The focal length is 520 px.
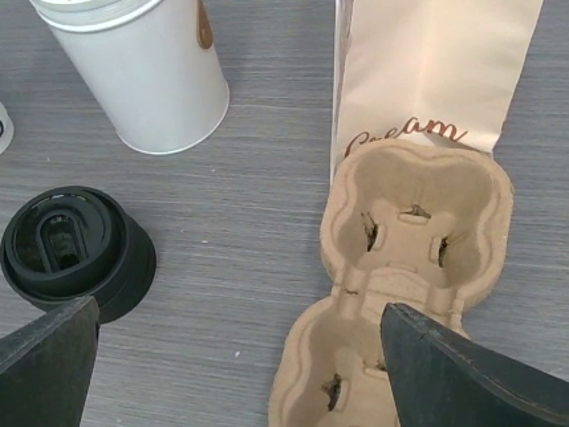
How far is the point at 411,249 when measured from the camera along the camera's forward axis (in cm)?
34.4

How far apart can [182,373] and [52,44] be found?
372mm

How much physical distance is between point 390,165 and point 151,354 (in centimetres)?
20.6

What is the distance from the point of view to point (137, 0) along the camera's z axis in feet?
1.044

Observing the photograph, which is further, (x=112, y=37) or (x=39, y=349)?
(x=112, y=37)

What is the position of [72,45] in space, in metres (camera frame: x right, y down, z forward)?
(-0.140, -0.111, 0.341)

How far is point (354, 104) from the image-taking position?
0.315m

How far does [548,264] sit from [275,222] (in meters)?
0.187

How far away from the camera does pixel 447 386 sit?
3.99 inches

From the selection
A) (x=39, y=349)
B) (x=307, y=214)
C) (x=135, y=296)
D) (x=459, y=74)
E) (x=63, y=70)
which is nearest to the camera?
(x=39, y=349)

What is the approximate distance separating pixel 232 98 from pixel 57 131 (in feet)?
0.533

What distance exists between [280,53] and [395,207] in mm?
197

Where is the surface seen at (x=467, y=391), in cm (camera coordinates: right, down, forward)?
(3.3, 3.2, 9.3)

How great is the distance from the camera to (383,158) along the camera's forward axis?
1.112 ft

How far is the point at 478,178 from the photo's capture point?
0.324 meters

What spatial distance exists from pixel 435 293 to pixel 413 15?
149 millimetres

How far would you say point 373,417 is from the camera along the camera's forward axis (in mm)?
300

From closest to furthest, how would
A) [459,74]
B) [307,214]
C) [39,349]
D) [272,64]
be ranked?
1. [39,349]
2. [459,74]
3. [307,214]
4. [272,64]

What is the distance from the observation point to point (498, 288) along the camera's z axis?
347 mm

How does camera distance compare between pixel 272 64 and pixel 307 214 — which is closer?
pixel 307 214

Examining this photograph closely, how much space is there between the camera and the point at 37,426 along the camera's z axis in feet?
0.330

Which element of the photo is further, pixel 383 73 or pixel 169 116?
pixel 169 116

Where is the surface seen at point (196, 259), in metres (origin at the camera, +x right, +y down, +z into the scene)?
(-0.066, 0.034, 0.384)
